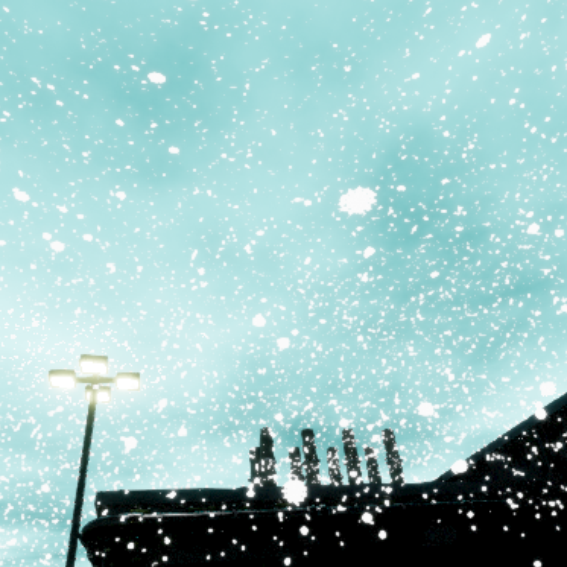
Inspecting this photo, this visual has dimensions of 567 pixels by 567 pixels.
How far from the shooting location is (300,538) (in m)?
25.8

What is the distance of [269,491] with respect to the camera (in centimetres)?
2662

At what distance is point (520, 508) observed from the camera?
28.9 metres

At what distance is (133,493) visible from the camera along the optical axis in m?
24.9

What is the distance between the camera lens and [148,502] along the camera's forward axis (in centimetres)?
2482

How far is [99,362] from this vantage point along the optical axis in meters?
13.4

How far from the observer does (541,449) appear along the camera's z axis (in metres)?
34.6

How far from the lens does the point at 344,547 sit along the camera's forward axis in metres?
26.2
